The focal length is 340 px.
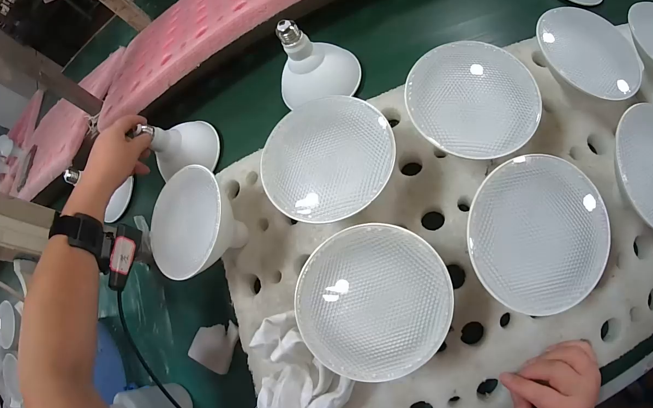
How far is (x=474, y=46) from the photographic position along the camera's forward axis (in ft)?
0.831

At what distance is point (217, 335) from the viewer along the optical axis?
15.42 inches

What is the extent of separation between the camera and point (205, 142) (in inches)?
18.78

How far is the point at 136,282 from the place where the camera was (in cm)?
47.7

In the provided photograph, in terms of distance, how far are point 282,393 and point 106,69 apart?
77.2cm

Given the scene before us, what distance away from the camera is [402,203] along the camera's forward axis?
33.1 cm

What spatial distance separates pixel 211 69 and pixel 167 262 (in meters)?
0.378

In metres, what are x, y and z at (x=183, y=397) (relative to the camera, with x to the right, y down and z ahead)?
(-0.203, 0.278, 0.390)

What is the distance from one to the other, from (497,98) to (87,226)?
1.265ft

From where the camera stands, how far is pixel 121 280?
29.2cm

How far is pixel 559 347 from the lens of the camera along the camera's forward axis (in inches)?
9.08

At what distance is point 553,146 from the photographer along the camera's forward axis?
0.288 m

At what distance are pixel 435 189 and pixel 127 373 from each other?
1.788ft

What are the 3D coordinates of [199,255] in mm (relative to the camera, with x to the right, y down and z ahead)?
(-117, 47, 291)

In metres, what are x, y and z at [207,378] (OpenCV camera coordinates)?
(-0.162, 0.240, 0.393)

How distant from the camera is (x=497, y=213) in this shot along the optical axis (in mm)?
216
